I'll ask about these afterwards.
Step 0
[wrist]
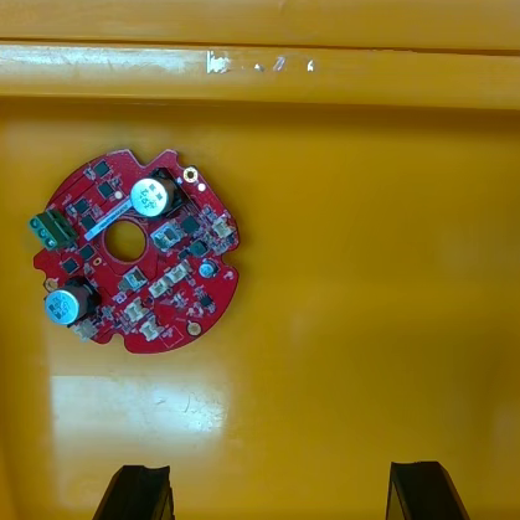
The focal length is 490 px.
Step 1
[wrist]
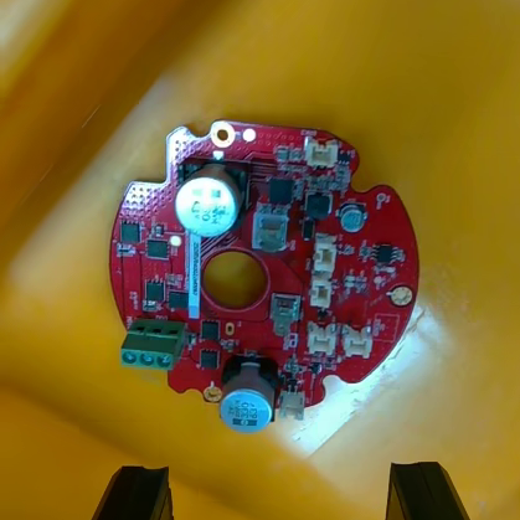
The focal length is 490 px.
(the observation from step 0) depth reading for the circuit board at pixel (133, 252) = 8.6 in.
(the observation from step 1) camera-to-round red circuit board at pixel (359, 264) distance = 5.5 in.
